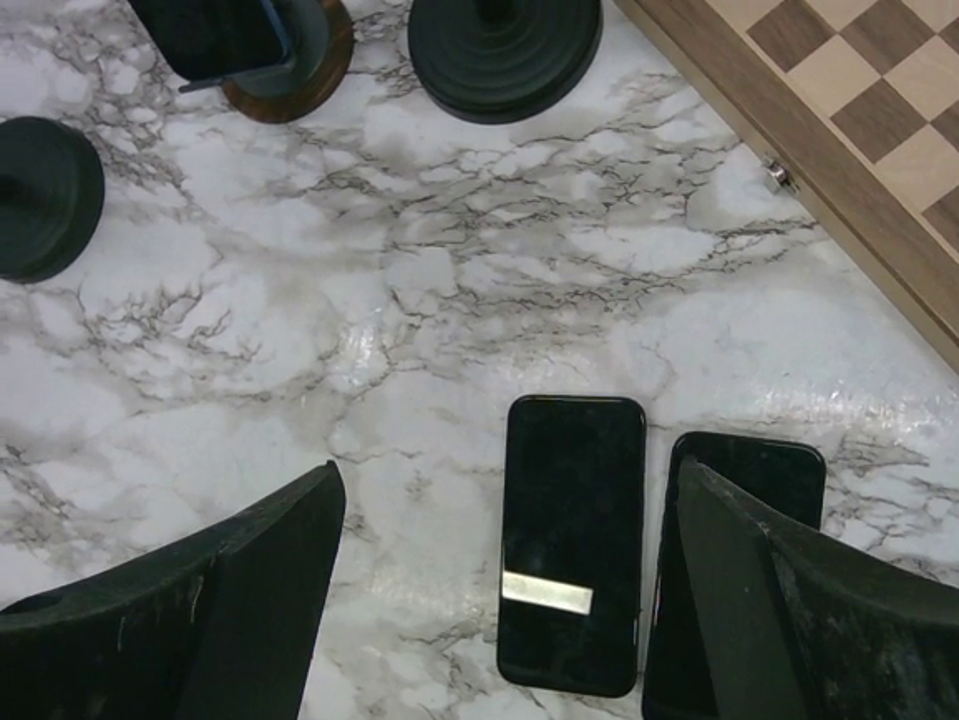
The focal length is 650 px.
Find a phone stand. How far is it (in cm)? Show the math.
Position in the image: (495, 57)
Edge pixels: (412, 59), (591, 59)
Apparent span = 591 - 412 = 179 px
True span: about 10.3 cm
Depth = focal length * true span / apparent span = 650 * 10.3 / 179 = 37.4 cm
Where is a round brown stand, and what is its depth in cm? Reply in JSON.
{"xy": [286, 107], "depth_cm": 39.5}
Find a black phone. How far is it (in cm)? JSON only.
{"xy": [780, 471], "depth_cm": 30.5}
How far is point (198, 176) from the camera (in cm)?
41.1
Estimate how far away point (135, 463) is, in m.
0.399
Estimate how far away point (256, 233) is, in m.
0.397
